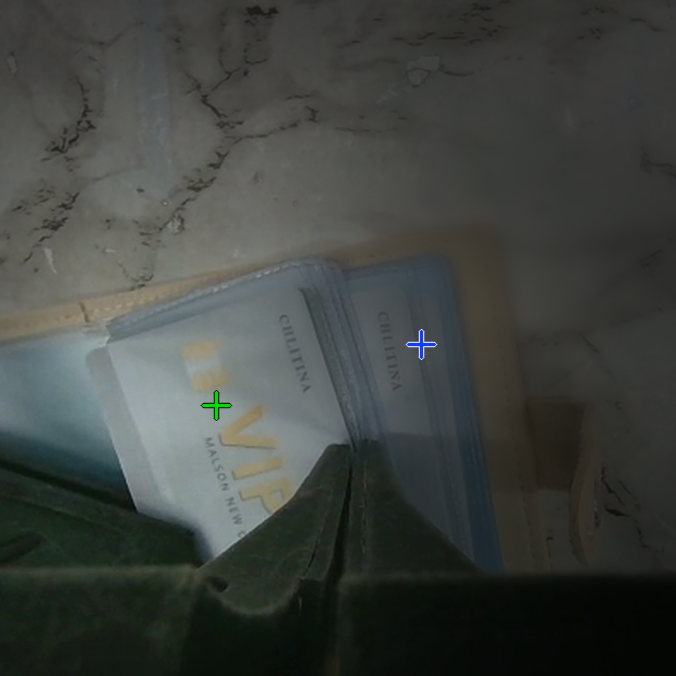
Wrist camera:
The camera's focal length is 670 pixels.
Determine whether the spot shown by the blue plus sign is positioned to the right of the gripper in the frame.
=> yes
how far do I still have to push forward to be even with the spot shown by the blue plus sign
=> 18 millimetres
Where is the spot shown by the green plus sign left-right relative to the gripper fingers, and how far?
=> left: 32 millimetres
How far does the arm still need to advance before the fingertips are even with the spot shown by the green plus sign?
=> 13 millimetres
